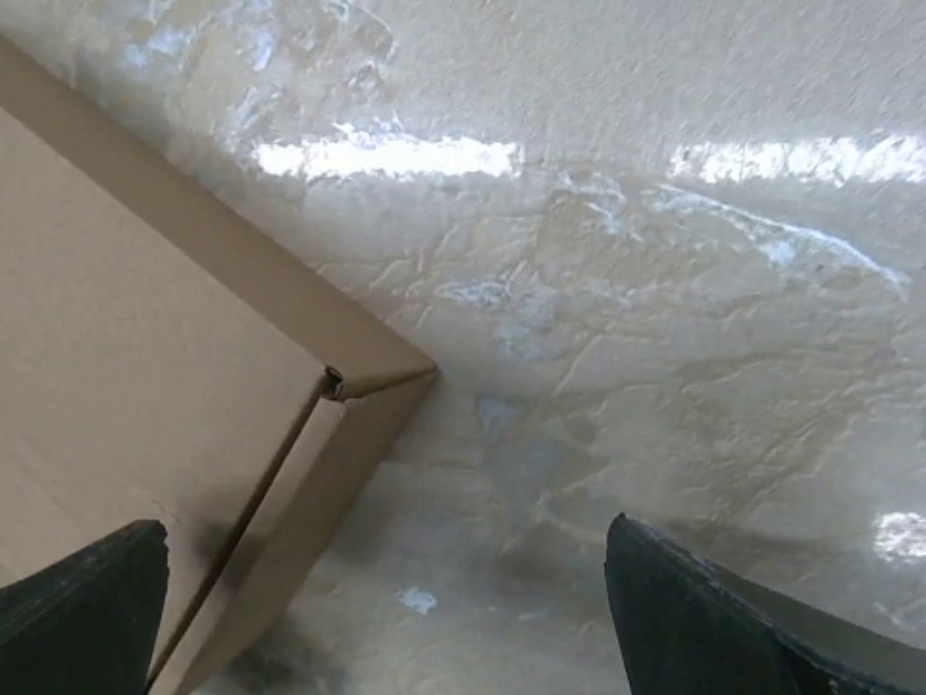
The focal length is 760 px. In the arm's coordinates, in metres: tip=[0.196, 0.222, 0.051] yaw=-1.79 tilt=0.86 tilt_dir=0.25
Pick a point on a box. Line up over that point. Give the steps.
Box: at (31, 345)
Spot straight below the gripper: (462, 497)
Error right in the image: about -0.080 m
Error up in the image: about 0.037 m
Image right, in the arm's axes = (cos(yaw), sin(yaw)) = (cos(-1.79), sin(-1.79)) = (-0.217, -0.976)
Image up, in the arm's axes = (-sin(yaw), cos(yaw)) = (0.976, -0.217)
Move = error right * image right + error up * image up = -0.080 * (-0.217, -0.976) + 0.037 * (0.976, -0.217) = (0.053, 0.070) m
Goal = tip + move = (0.196, 0.222) + (0.053, 0.070) = (0.249, 0.292) m
Length of the move = sqrt(0.053^2 + 0.070^2) = 0.088 m
Lined up already (within 0.02 m)? 0.088 >= 0.02, so no
